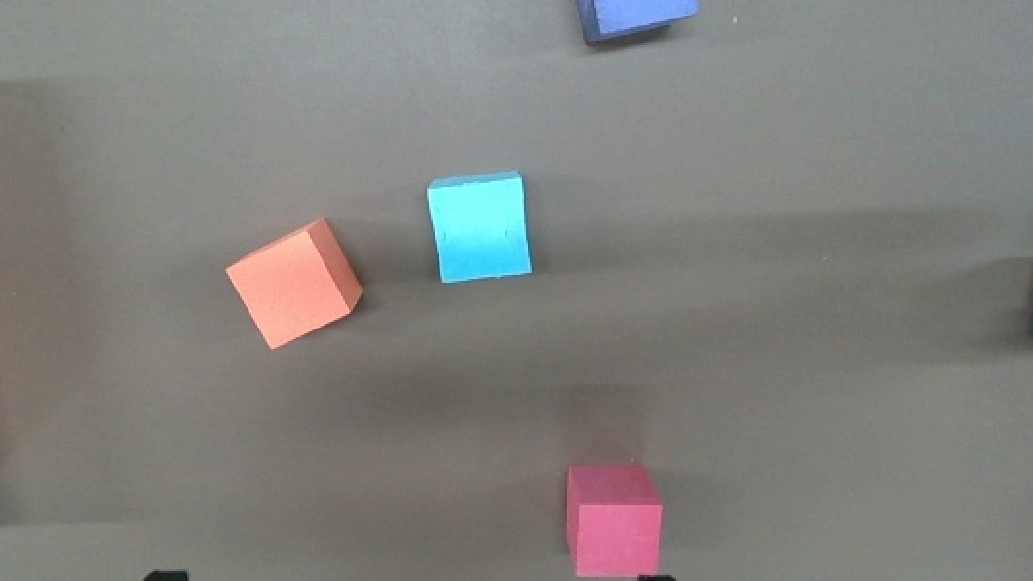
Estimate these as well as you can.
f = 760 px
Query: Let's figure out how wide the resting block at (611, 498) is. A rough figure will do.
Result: About 7 cm.
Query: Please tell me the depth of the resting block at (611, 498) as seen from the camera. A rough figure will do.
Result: The depth is 54 cm.
